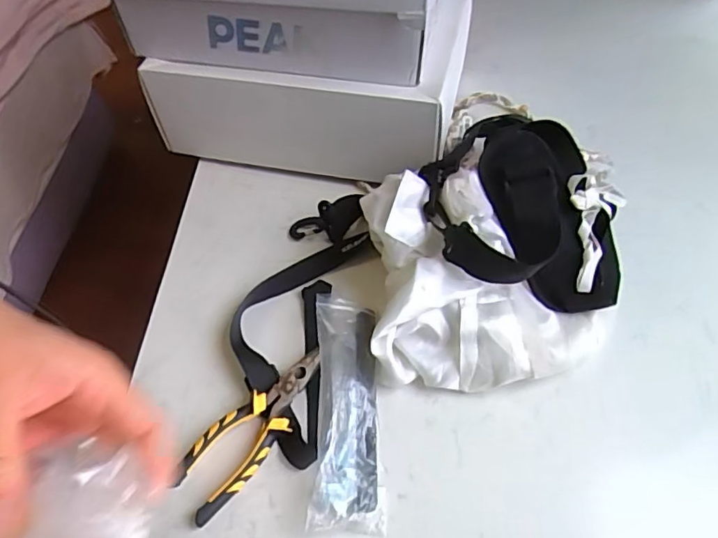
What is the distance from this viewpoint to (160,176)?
1.53 m

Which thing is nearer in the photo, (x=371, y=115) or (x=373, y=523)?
(x=373, y=523)

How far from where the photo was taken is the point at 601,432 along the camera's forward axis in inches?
19.73

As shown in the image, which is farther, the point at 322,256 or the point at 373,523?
the point at 322,256

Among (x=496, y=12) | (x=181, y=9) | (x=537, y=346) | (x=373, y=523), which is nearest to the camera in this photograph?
(x=373, y=523)

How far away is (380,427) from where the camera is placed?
1.680ft

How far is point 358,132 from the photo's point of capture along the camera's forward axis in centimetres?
62.3

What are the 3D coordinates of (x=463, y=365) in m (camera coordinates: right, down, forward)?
(0.097, 0.090, 0.509)

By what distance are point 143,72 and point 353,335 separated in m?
0.38

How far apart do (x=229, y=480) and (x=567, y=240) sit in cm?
38.0

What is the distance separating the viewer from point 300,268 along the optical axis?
60.7 cm

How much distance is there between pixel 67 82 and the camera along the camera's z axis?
1272 millimetres

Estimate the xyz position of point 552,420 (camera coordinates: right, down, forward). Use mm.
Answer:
(180, 141, 509)

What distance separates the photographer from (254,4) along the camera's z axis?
542 mm

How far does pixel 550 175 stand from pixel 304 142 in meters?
0.29

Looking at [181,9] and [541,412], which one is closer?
[541,412]

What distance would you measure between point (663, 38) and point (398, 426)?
77.3 cm

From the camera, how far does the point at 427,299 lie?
503 mm

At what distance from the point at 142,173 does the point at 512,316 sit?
1.30 m

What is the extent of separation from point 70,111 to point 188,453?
1.07 meters

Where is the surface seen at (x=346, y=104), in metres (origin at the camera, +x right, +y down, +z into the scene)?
(-0.014, -0.179, 0.594)

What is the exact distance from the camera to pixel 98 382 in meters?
0.23

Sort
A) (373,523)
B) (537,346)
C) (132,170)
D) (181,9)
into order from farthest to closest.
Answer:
1. (132,170)
2. (181,9)
3. (537,346)
4. (373,523)
